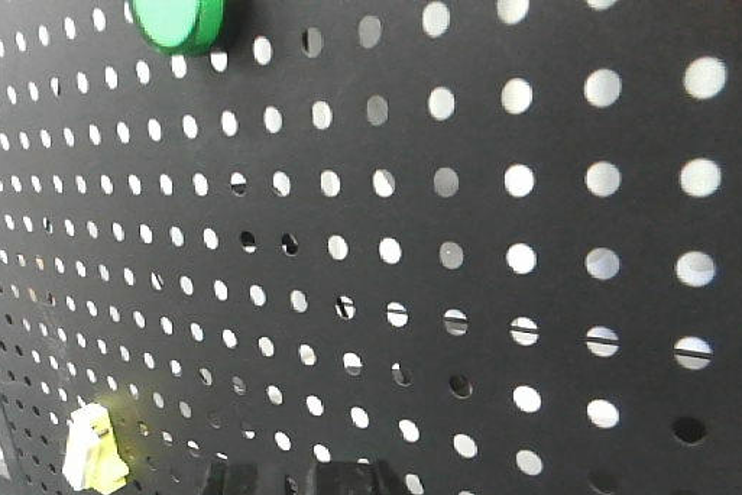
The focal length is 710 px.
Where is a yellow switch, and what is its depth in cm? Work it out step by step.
Position in the image: (93, 466)
Endpoints: (74, 411), (104, 494)
Size in pixels = √((104 - 74)² + (494 - 411)²) = 88 px
Physical size ≈ 3.6 cm
Depth = focal length · physical size / size in pixels = 710 · 3.6 / 88 = 29.0 cm
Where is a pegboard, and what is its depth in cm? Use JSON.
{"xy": [437, 239], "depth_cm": 16.4}
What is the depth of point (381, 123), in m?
0.165
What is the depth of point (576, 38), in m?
0.133
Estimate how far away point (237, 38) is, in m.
0.187
